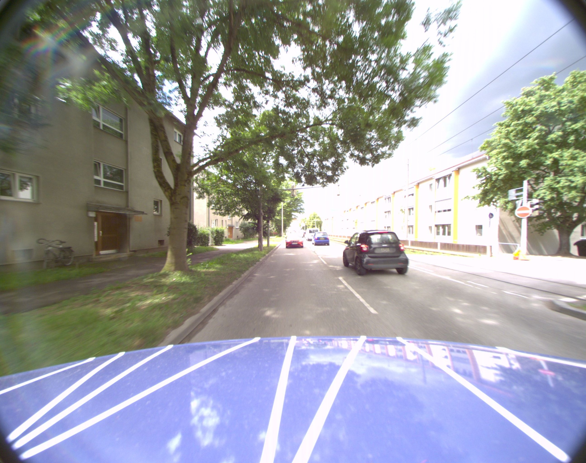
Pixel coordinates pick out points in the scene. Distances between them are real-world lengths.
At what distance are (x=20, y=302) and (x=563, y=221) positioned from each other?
26585 millimetres

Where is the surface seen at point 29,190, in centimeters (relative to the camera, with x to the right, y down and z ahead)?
(-1165, -190, 907)

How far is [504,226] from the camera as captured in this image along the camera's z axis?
16804 mm

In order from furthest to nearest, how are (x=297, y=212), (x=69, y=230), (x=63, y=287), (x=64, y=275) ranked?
1. (x=297, y=212)
2. (x=69, y=230)
3. (x=64, y=275)
4. (x=63, y=287)

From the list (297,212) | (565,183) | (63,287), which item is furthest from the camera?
(297,212)

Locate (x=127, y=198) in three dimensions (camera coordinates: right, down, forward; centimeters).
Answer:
(-903, -191, 1113)

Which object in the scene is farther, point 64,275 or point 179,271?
point 64,275

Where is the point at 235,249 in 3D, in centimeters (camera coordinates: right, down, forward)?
(-523, 140, 1840)

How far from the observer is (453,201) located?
20946 millimetres

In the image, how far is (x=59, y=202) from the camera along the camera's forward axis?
8172 mm

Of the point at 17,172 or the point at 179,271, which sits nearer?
the point at 179,271

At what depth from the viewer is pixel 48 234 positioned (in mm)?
7828

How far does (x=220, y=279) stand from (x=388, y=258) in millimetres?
5178

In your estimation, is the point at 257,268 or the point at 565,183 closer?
the point at 257,268

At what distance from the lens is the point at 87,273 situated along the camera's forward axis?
7556 mm

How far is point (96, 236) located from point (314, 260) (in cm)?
1105

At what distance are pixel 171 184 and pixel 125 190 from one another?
7.54 meters

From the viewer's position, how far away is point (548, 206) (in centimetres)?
1290

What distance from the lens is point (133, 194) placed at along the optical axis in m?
11.5

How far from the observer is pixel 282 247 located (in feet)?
71.5

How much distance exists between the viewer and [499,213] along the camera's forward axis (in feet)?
55.1

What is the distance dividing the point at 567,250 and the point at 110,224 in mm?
28285

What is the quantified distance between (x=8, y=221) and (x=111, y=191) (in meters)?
3.98
